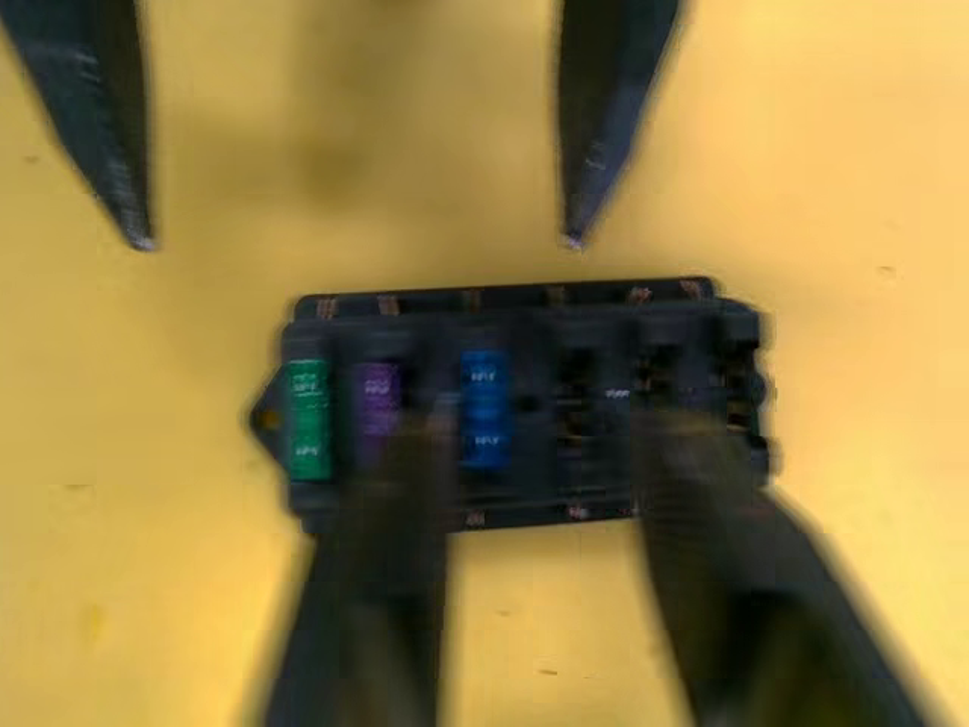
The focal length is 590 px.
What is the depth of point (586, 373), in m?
0.115
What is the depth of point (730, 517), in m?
0.065
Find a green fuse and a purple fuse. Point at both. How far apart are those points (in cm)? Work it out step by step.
Green fuse: pixel (308, 374), depth ≈ 10.8 cm
Purple fuse: pixel (379, 379), depth ≈ 10.9 cm
Difference in the image plane ≈ 1.3 cm
Depth difference = 10.9 - 10.8 = 0.1 cm
Distance = √(difference in the image plane² + depth difference²) = √(1.3² + 0.1²) = 1.3 cm
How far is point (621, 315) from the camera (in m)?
0.116
